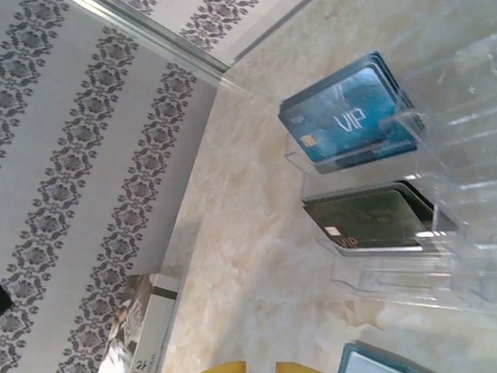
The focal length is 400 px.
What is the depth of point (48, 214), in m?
0.709
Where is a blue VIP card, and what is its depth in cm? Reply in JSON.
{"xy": [335, 118], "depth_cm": 24.4}
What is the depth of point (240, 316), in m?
0.457
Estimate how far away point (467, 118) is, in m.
0.202
